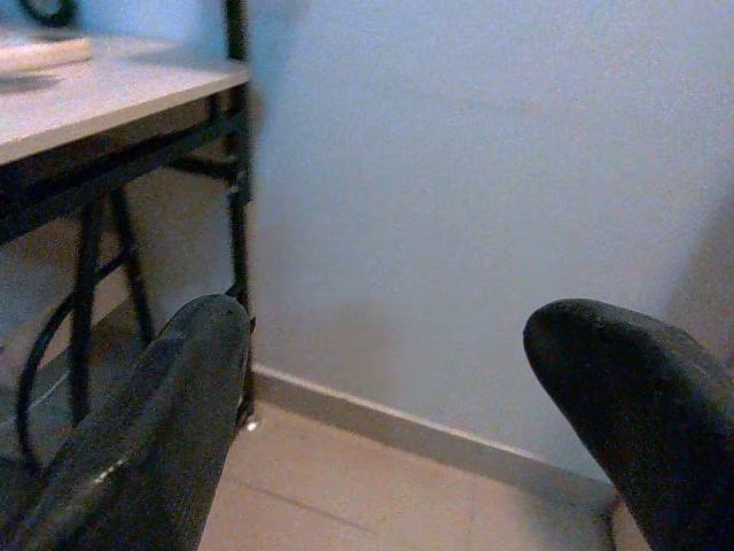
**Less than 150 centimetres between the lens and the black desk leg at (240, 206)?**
yes

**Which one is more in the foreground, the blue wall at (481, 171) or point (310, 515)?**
the blue wall at (481, 171)

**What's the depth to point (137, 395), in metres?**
about 0.064 metres

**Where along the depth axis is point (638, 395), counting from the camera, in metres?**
about 0.069 metres

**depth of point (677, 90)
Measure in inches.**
about 20.2 inches

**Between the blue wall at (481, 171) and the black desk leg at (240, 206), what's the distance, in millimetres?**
about 353 millimetres

